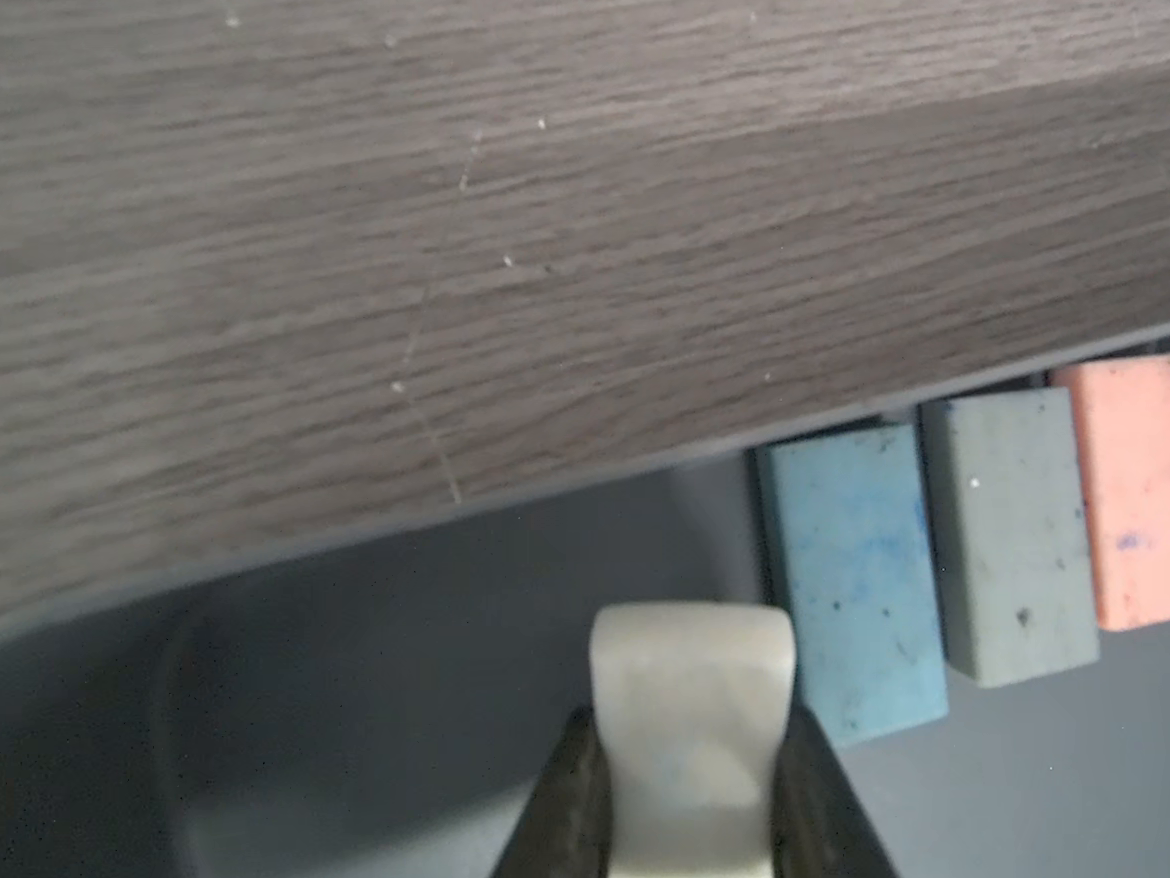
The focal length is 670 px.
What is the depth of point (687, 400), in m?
0.108
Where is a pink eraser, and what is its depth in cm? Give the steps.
Location: (1138, 446)
Endpoints: (1120, 359), (1169, 619)
Size in the image = sqrt((1169 - 1120)**2 + (619 - 359)**2) = 265 px
Actual size ~ 4.4 cm
Depth = focal length * actual size / size in the image = 670 * 4.4 / 265 = 11.1 cm
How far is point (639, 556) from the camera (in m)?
0.105
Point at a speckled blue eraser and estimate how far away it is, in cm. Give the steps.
Location: (852, 566)
Endpoints: (834, 435), (874, 737)
Size in the image = sqrt((874 - 834)**2 + (737 - 435)**2) = 305 px
Actual size ~ 4.5 cm
Depth = focal length * actual size / size in the image = 670 * 4.5 / 305 = 9.9 cm
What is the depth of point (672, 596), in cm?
10.7
